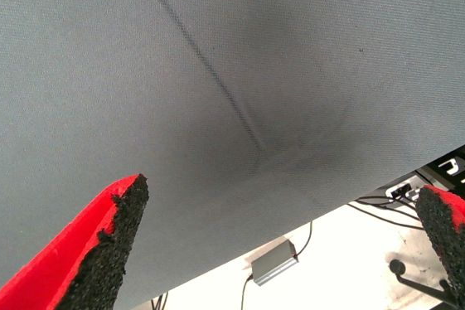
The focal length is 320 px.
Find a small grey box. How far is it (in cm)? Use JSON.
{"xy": [265, 270], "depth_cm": 135.8}
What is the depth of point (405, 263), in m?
1.483
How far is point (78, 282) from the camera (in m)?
0.063
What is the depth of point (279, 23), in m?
0.154
